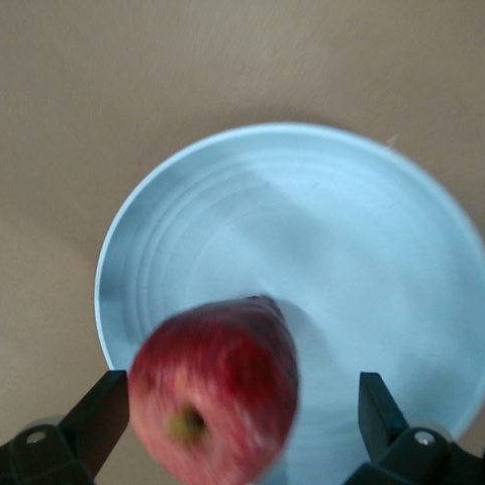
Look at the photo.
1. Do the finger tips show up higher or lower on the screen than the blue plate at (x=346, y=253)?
lower
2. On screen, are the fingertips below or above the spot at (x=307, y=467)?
above
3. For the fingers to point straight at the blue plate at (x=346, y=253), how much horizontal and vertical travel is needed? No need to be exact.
right 5 cm / up 6 cm
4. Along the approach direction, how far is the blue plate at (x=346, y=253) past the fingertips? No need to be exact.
4 cm
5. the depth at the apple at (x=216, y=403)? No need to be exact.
15 cm
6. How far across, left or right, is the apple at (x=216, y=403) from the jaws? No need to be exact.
left 1 cm
